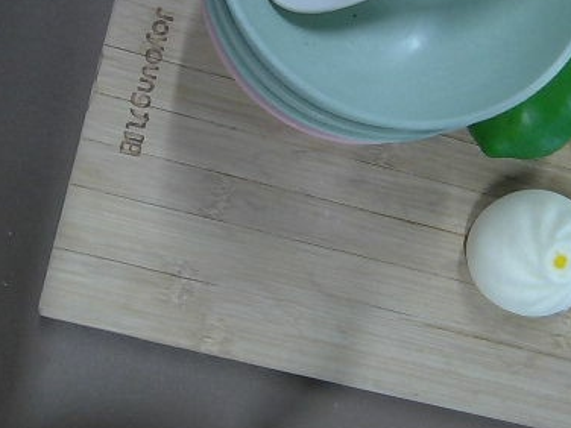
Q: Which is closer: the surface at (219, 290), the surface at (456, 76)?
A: The surface at (456, 76)
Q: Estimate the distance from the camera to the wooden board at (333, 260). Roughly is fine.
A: Approximately 346 millimeters
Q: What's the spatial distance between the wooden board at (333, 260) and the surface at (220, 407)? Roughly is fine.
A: Approximately 94 millimeters
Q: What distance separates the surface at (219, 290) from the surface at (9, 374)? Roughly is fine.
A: Approximately 112 millimeters
